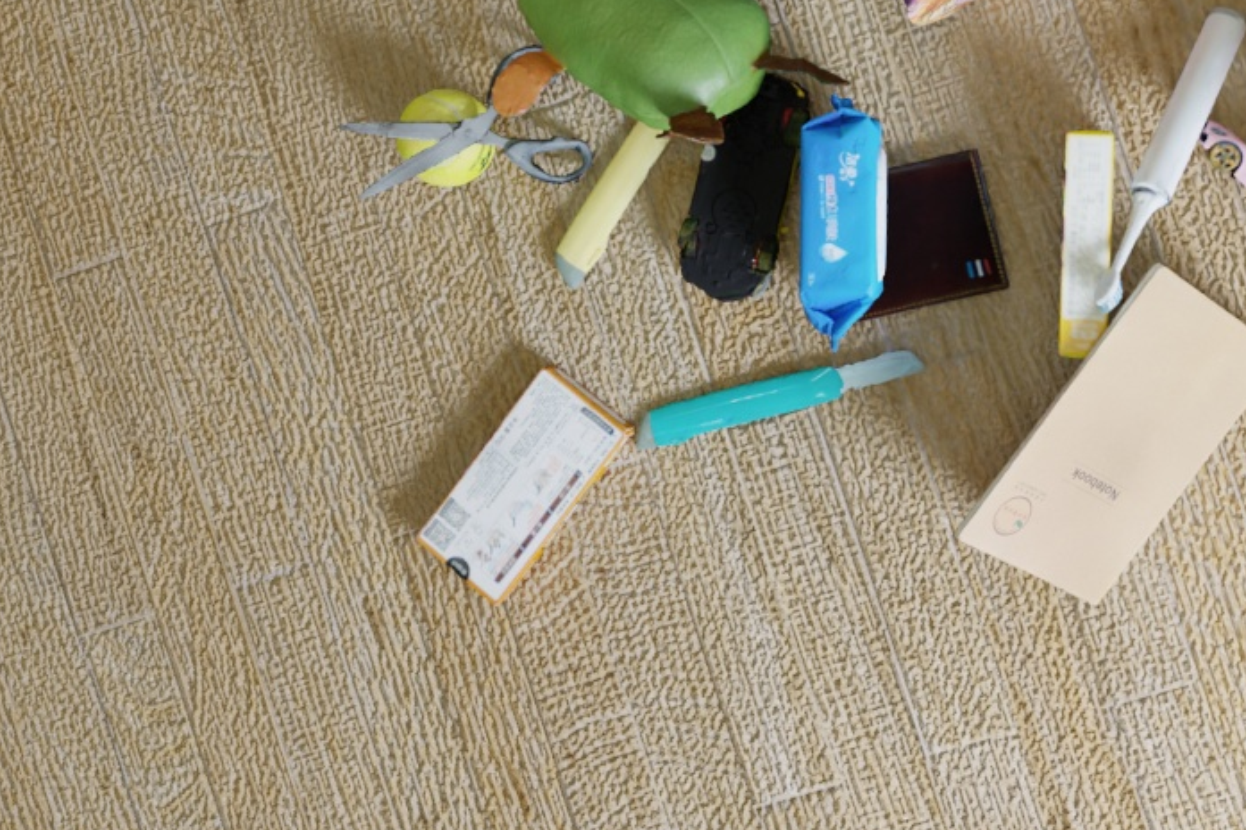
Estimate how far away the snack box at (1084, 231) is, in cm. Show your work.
Endpoints: (1091, 130), (1084, 357)
True size ≈ 14.4 cm
Size in the image = √((1091 - 1084)² + (357 - 130)²) = 227 px
Focal length ≈ 1640 px
Distance = focal length × true size / size in the image = 1640 × 14.4 / 227 = 104.0 cm
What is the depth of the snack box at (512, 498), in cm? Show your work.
Endpoints: (590, 396), (455, 574)
True size ≈ 15.3 cm
Size in the image = √((590 - 455)² + (574 - 396)²) = 223 px
Distance = focal length × true size / size in the image = 1640 × 15.3 / 223 = 112.5 cm
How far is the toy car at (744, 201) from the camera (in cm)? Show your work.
Endpoints: (773, 74), (716, 300)
True size ≈ 15.5 cm
Size in the image = √((773 - 716)² + (300 - 74)²) = 233 px
Distance = focal length × true size / size in the image = 1640 × 15.5 / 233 = 109.1 cm
